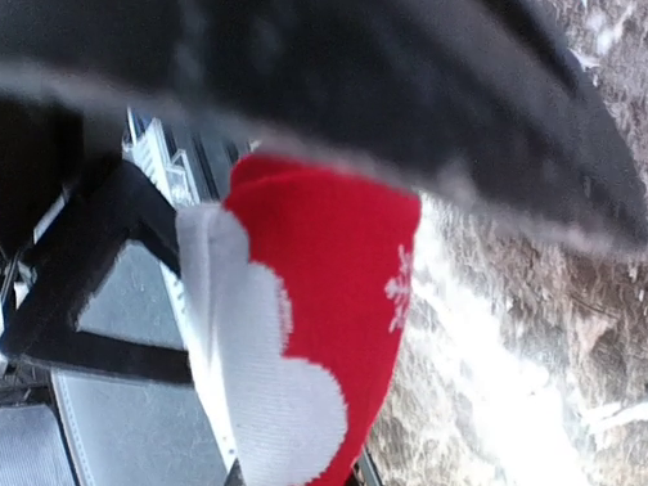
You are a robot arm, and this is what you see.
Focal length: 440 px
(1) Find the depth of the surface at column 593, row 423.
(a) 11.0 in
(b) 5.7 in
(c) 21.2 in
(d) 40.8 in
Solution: (b) 5.7 in
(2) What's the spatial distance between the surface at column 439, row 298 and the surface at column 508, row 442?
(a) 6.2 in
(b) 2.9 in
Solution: (b) 2.9 in
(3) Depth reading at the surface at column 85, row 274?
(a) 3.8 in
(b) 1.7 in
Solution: (a) 3.8 in
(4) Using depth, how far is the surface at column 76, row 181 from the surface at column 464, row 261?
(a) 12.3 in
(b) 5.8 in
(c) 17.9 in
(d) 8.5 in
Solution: (b) 5.8 in
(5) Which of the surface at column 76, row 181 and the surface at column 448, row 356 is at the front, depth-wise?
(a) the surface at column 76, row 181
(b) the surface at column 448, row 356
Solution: (a) the surface at column 76, row 181
